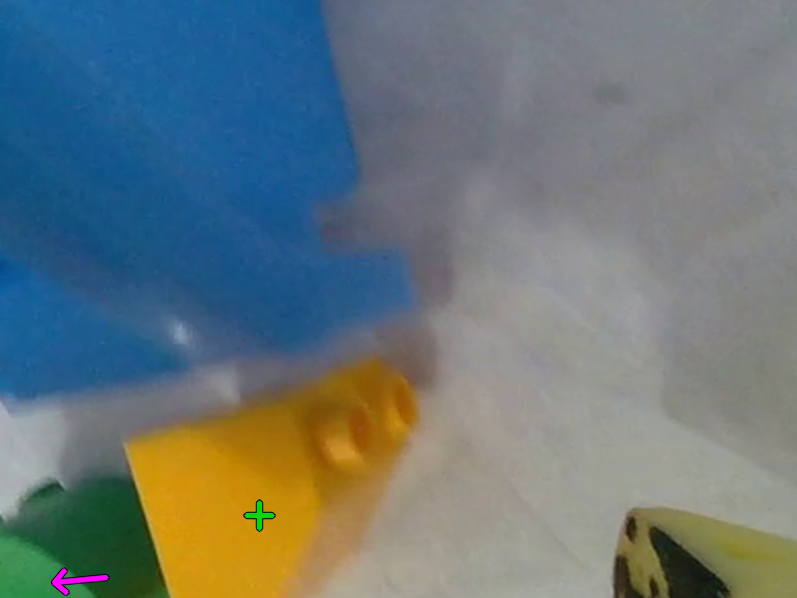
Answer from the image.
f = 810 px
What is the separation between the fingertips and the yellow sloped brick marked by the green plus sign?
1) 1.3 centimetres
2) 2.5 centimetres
1

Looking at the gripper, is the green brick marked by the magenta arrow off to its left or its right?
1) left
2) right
1

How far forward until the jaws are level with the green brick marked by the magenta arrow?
2.1 centimetres

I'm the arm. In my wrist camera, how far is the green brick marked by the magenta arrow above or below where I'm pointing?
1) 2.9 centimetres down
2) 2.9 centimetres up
1

